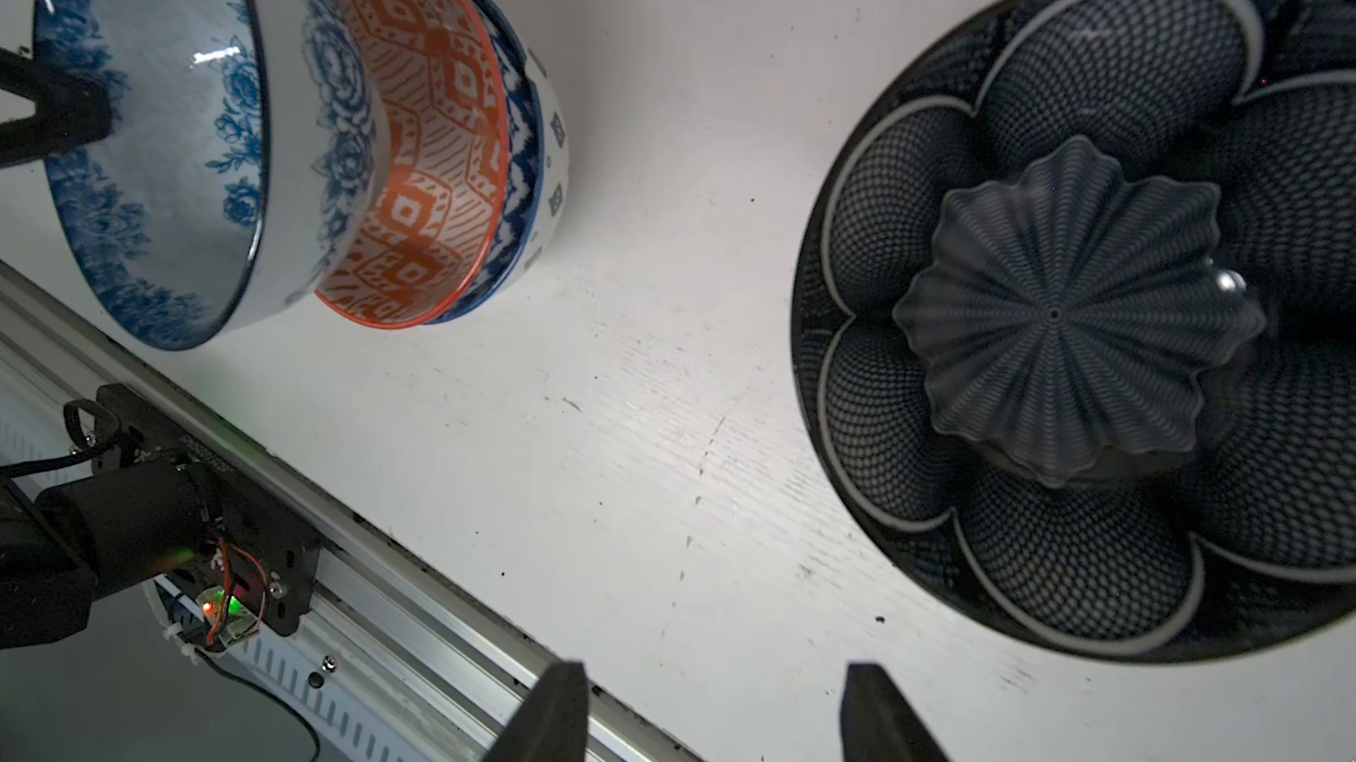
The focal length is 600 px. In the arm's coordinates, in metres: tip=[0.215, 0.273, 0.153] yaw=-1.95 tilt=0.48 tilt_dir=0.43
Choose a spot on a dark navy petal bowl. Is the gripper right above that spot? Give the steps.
Dark navy petal bowl: at (1325, 191)
Where the gripper would land: (837, 444)
Gap right in the image ~ 0.098 m
Gap up in the image ~ 0.077 m
Image right, in the arm's axes = (cos(yaw), sin(yaw)) = (cos(-1.95), sin(-1.95)) = (-0.370, -0.929)
Image up, in the arm's axes = (-sin(yaw), cos(yaw)) = (0.929, -0.370)
Move = gap right * image right + gap up * image up = 0.098 * (-0.370, -0.929) + 0.077 * (0.929, -0.370) = (0.035, -0.120) m
Target = tip + move = (0.215, 0.273) + (0.035, -0.120) = (0.250, 0.153) m
Length of the move = sqrt(0.035**2 + (-0.120)**2) = 0.125 m
Lined up (within 0.02 m)? 0.125 >= 0.02, so no
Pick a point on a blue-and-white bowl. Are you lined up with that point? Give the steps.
Blue-and-white bowl: at (547, 136)
Where the gripper would land: (837, 444)
Gap right in the image ~ -0.092 m
Gap up in the image ~ 0.101 m
Image right, in the arm's axes = (cos(yaw), sin(yaw)) = (cos(-1.95), sin(-1.95)) = (-0.370, -0.929)
Image up, in the arm's axes = (-sin(yaw), cos(yaw)) = (0.929, -0.370)
Move = gap right * image right + gap up * image up = -0.092 * (-0.370, -0.929) + 0.101 * (0.929, -0.370) = (0.128, 0.048) m
Target = tip + move = (0.215, 0.273) + (0.128, 0.048) = (0.343, 0.321) m
Length of the move = sqrt(0.128**2 + 0.048**2) = 0.137 m
Lined up (within 0.02 m)? 0.137 >= 0.02, so no
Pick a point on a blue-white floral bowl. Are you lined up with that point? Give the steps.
Blue-white floral bowl: at (152, 88)
Where the gripper would land: (837, 444)
Gap right in the image ~ -0.196 m
Gap up in the image ~ 0.111 m
Image right, in the arm's axes = (cos(yaw), sin(yaw)) = (cos(-1.95), sin(-1.95)) = (-0.370, -0.929)
Image up, in the arm's axes = (-sin(yaw), cos(yaw)) = (0.929, -0.370)
Move = gap right * image right + gap up * image up = -0.196 * (-0.370, -0.929) + 0.111 * (0.929, -0.370) = (0.176, 0.141) m
Target = tip + move = (0.215, 0.273) + (0.176, 0.141) = (0.391, 0.414) m
Length of the move = sqrt(0.176**2 + 0.141**2) = 0.226 m
Lined up (within 0.02 m)? 0.226 >= 0.02, so no
